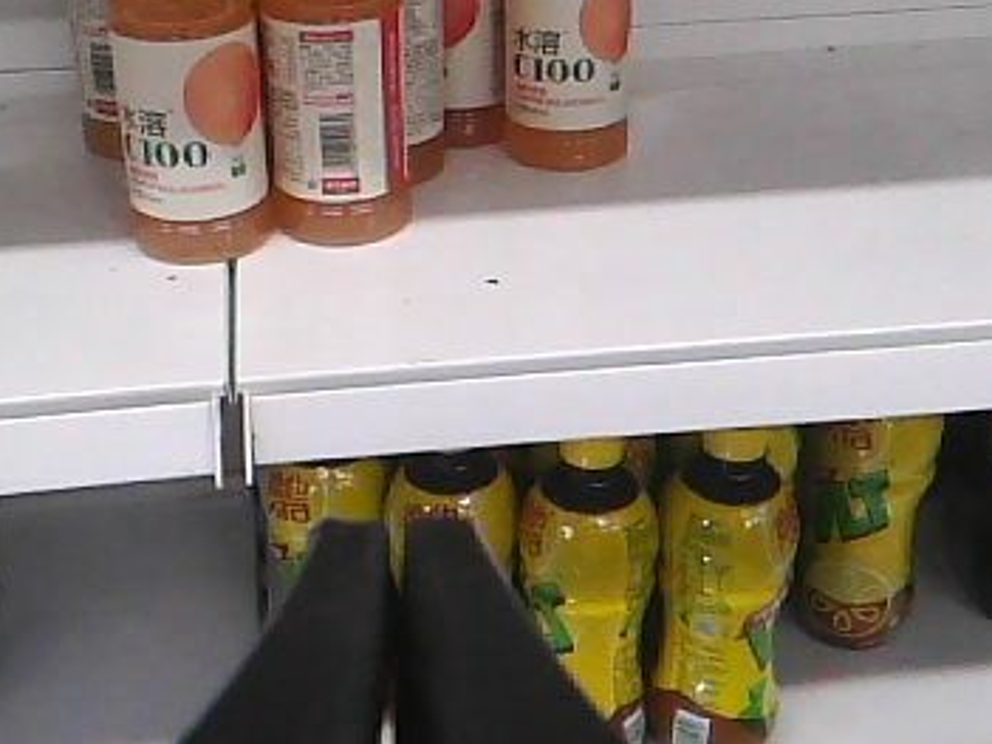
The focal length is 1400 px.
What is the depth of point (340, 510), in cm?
70.6
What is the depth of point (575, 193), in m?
0.678
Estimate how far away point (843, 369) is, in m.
0.545
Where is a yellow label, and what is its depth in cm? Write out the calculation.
Position in the image: (722, 550)
Edges: (663, 596), (779, 606)
Apparent size = √((779 − 663)² + (606 − 596)²) = 116 px
True size ≈ 5.5 cm
Depth = focal length × true size ÷ apparent size = 1400 × 5.5 ÷ 116 = 66.4 cm
